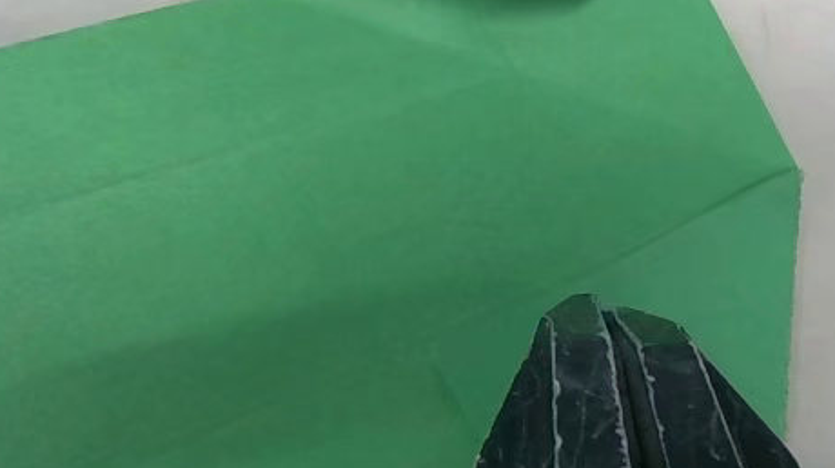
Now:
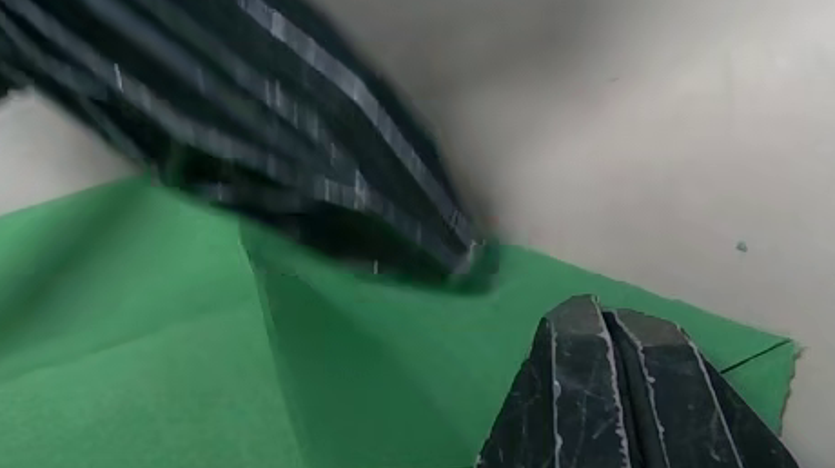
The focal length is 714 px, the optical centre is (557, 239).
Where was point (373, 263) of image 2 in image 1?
moved
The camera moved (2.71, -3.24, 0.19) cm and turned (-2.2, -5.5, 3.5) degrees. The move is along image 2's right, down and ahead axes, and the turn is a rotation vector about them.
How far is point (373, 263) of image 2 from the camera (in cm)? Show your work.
Match in image 1: it moved, so can't triangulate
Estimated depth ~ 9.7 cm
